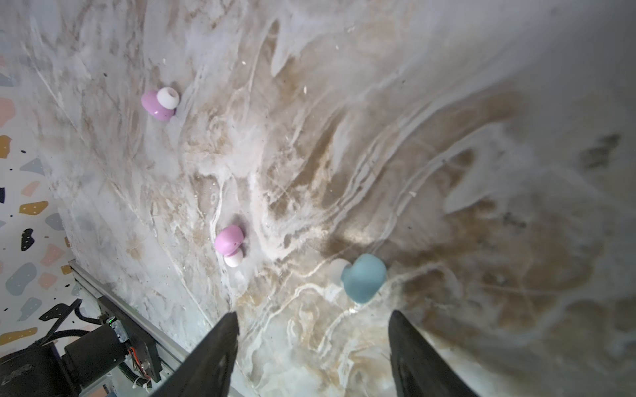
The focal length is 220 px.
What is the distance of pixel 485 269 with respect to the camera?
7.9cm

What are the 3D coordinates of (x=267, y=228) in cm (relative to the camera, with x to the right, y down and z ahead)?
(-2.8, 1.8, 13.4)

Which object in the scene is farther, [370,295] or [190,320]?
[190,320]

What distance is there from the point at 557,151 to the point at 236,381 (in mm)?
263

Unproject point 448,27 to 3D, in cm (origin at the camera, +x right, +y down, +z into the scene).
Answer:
(4.2, -5.0, 6.9)

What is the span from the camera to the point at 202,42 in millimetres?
127

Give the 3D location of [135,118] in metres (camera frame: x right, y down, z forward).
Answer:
(-0.152, -0.063, 0.190)

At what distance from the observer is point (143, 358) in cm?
32.4

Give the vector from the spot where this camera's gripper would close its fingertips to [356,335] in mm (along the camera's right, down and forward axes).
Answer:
(24, 18, 23)

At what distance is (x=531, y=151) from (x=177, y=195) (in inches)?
8.35

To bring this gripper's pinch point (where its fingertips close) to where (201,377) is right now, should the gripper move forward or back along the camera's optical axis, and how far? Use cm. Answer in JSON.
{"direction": "back", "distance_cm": 3.0}

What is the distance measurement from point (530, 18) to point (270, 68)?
93mm

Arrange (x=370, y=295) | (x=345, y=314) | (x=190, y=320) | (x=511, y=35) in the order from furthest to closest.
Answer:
(x=190, y=320), (x=345, y=314), (x=370, y=295), (x=511, y=35)

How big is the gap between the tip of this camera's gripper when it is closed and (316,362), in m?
0.07

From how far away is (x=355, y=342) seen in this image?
0.12 metres

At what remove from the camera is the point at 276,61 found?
10.5cm

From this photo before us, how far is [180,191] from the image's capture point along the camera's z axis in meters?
0.18

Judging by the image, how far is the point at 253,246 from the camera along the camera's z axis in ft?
0.48

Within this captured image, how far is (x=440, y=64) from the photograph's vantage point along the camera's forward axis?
0.07 m

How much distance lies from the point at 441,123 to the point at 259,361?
0.636 ft

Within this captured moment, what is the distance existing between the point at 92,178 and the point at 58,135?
0.363 feet

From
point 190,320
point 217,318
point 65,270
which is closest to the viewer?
point 217,318

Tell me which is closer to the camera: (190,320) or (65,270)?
(190,320)

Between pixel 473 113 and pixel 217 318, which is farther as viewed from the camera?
pixel 217 318

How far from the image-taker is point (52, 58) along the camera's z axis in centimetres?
26.1

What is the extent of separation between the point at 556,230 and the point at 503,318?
0.04m

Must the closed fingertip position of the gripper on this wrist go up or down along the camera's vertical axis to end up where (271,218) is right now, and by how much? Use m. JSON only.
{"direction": "up", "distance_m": 0.038}
